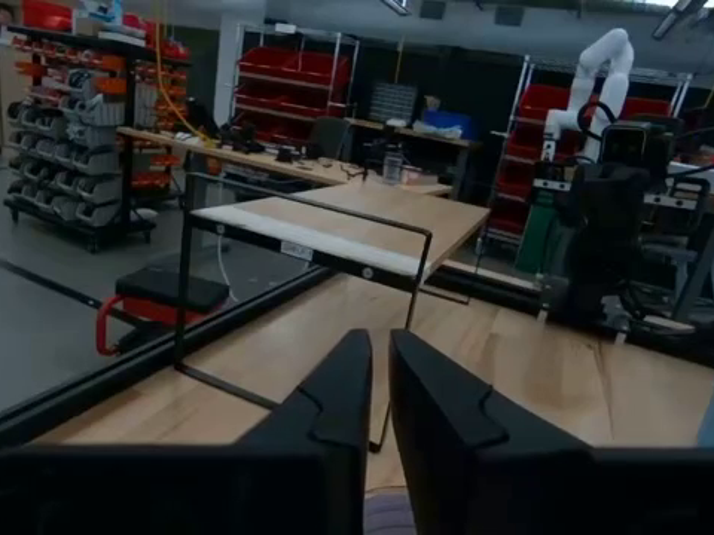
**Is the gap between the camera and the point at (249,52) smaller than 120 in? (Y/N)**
N

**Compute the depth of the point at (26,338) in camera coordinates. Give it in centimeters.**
Approximately 181.3 cm.

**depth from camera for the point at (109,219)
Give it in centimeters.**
It's 296.2 cm away.

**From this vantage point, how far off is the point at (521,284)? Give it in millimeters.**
Roughly 783 mm from the viewpoint.

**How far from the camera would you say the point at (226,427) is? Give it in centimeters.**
Around 35.8 cm.

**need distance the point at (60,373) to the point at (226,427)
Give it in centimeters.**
Close to 161.7 cm.

